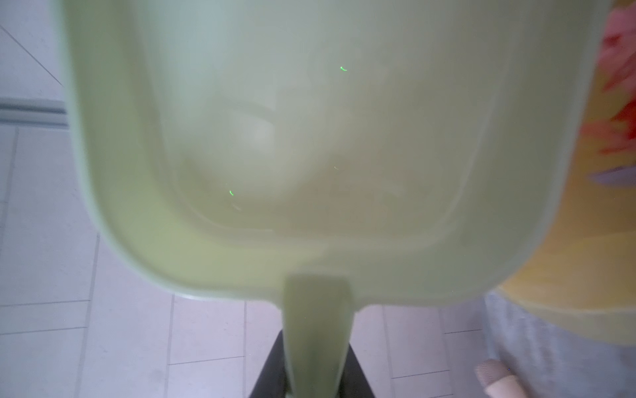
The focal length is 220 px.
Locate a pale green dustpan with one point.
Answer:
(309,137)

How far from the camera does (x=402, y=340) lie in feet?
1.337

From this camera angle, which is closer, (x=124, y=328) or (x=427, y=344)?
(x=124, y=328)

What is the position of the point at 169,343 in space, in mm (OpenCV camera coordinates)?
(-224, 199, 361)

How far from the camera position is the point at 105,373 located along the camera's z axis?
1.110ft

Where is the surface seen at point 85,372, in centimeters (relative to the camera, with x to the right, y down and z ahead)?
(-33.7, 22.8, 33.5)

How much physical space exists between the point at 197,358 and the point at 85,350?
0.544 ft

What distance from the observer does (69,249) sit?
36.5 cm

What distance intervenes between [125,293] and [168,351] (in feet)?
0.378

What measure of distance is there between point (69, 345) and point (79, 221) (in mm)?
181

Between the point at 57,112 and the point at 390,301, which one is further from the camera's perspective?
the point at 57,112

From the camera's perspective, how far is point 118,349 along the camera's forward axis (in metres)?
0.347

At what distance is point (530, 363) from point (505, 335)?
40 mm

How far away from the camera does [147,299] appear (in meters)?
0.369

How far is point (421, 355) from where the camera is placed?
1.343 ft

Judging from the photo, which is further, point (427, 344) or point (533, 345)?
point (427, 344)

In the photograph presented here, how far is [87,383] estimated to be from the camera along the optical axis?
1.090ft

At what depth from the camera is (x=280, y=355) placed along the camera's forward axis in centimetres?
7.2
